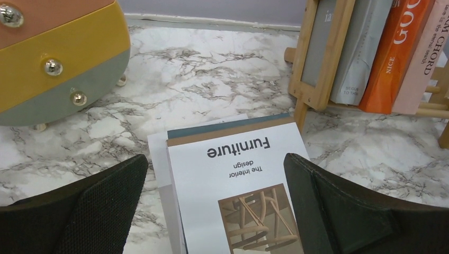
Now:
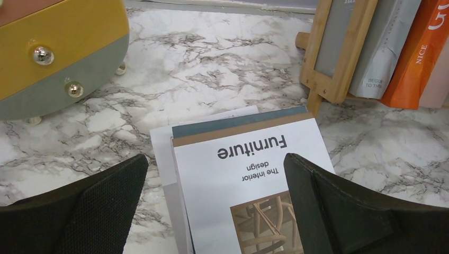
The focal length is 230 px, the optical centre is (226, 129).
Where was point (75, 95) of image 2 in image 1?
[79, 103]
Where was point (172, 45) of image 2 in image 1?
[170, 59]
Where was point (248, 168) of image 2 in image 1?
[234, 166]
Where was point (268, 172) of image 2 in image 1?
[252, 169]
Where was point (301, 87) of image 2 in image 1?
[289, 98]
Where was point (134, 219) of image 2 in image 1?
[132, 219]
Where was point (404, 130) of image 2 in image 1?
[387, 137]
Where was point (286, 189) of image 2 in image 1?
[270, 185]
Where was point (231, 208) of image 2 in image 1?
[219, 202]
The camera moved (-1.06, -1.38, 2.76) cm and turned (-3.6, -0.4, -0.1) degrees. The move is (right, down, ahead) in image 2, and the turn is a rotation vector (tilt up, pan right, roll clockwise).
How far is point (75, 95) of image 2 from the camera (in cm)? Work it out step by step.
Match in image 1: (79, 103)
Lens distortion: small
With the camera's turn undone = (79, 103) rotated by (3.6, 0.4, 0.1) degrees = (80, 88)
Shift in y = 88 - 95 = -7 px, too small to triangulate
Estimated depth ≈ 33.0 cm
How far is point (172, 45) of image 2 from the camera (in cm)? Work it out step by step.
Match in image 1: (170, 59)
Lens distortion: small
With the camera's turn undone = (170, 59) rotated by (3.6, 0.4, 0.1) degrees = (171, 43)
Shift in y = 43 - 45 = -2 px, too small to triangulate
Estimated depth ≈ 44.8 cm
